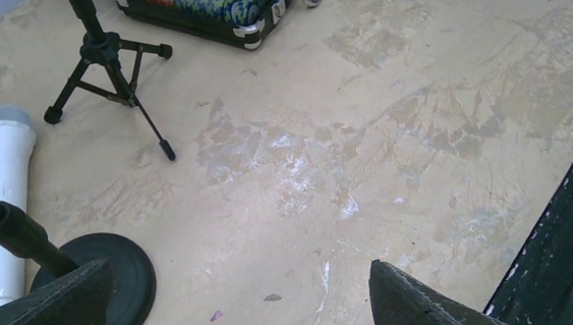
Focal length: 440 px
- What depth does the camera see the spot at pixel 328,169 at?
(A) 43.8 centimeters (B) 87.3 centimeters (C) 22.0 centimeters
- (A)
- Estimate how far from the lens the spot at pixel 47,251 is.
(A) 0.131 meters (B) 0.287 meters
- (B)
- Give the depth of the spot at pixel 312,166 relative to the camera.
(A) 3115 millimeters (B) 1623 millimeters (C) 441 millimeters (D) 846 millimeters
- (C)
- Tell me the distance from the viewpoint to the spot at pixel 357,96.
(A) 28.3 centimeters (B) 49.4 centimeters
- (B)
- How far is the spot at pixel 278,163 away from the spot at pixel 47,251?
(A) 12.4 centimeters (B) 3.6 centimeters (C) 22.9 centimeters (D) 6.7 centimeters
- (C)
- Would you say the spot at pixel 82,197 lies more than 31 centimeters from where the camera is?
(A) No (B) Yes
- (B)
